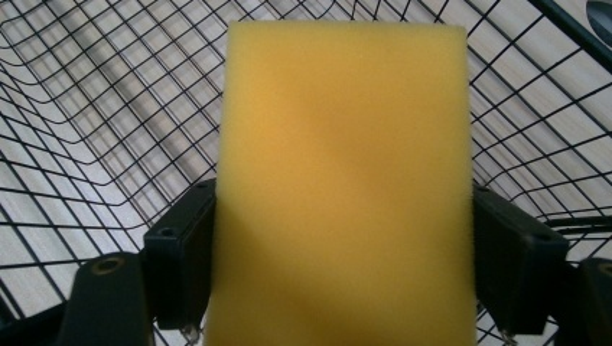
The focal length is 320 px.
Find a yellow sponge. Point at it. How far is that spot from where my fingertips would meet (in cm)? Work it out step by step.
Where the fingertips would meet: pixel (330, 191), depth ≈ 11.2 cm
Yellow sponge: pixel (342, 268), depth ≈ 7.7 cm
Ahead = object depth - fingertip depth = 7.7 - 11.2 = -3.5 cm
Right of the fingertips ≈ 0.0 cm
Down from the fingertips ≈ 1.7 cm
Total distance = sqrt(ahead^2 + right^2 + down^2) = sqrt((-3.5)^2 + 0.0^2 + 1.7^2) = 3.9 cm
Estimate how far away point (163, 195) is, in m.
0.15
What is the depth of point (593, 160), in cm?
15.3
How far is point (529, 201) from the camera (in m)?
0.15
